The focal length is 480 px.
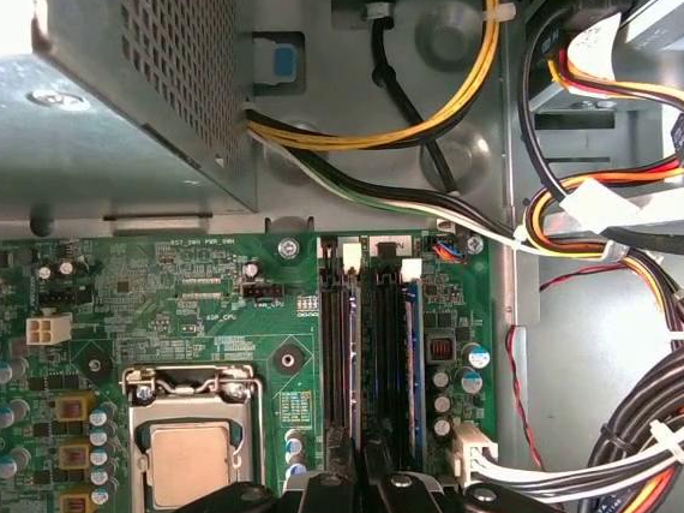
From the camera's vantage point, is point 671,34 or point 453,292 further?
point 453,292

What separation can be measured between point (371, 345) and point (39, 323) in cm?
12.4

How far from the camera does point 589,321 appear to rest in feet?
0.670

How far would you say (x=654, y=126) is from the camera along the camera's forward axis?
0.197 meters

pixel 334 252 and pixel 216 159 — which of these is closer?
pixel 216 159

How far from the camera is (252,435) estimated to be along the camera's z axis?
0.594 feet

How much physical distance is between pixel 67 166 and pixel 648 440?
6.59 inches

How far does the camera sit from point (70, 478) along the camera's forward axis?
177 mm

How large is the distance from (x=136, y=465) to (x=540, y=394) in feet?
0.540

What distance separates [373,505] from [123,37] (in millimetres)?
104

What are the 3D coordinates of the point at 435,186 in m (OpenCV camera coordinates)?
(0.038, -0.028, 0.195)

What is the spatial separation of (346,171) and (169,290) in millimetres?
83

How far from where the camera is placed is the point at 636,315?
0.206 m

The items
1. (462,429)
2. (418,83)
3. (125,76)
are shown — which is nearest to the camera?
(125,76)

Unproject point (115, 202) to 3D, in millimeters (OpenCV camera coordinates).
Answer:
(-72, -17, 148)

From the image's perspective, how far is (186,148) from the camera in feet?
0.305

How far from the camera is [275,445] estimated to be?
0.597ft

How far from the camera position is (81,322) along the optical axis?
18.0 cm

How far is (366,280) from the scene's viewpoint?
6.90 inches

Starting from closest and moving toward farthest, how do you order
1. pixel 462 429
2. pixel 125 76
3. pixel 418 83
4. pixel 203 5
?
pixel 125 76 → pixel 203 5 → pixel 462 429 → pixel 418 83

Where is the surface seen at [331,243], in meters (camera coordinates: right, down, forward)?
(-0.004, -0.005, 0.180)

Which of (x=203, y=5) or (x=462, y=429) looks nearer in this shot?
(x=203, y=5)

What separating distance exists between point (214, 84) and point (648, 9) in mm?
112
